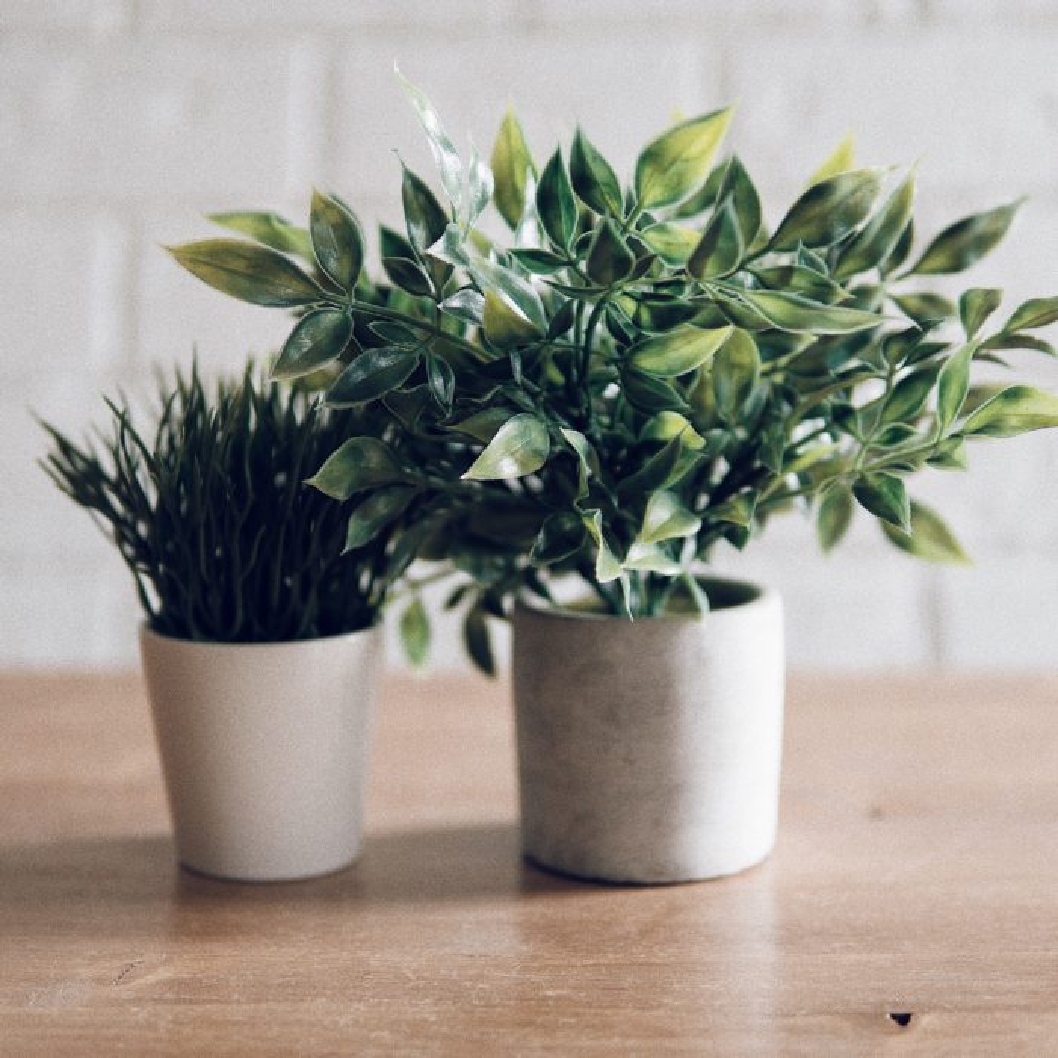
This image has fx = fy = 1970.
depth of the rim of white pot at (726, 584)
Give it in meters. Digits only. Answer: 0.804
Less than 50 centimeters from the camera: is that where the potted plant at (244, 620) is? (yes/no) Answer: No
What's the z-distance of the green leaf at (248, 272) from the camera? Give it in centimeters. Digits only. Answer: 68.5
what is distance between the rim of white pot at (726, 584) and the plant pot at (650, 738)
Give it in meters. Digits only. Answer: 0.095
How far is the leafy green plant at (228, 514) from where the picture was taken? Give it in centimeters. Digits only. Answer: 72.7
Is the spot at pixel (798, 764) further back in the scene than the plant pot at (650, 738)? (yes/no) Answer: Yes
